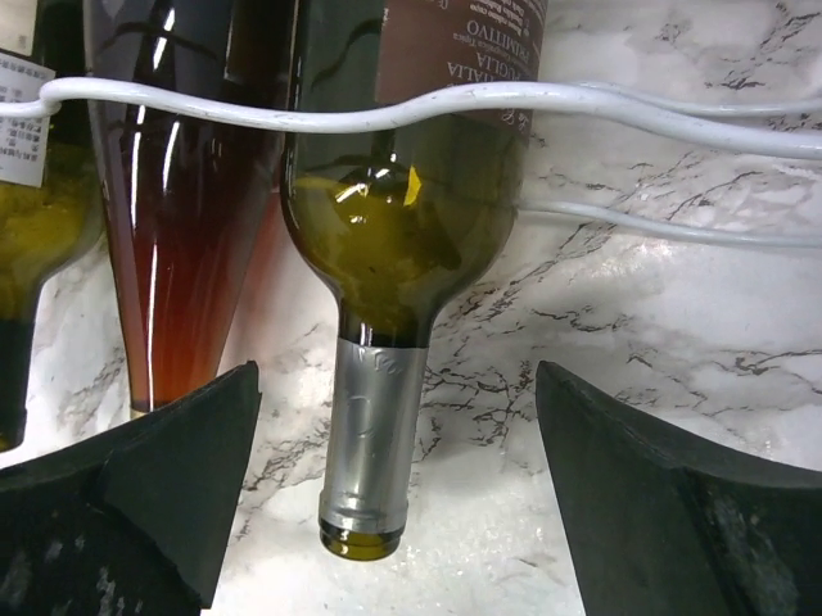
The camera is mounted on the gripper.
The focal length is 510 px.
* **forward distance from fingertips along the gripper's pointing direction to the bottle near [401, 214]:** 2.5 centimeters
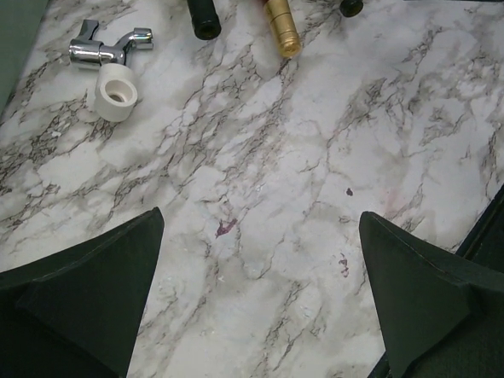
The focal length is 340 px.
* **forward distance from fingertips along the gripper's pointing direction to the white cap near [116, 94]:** 18.8 centimeters
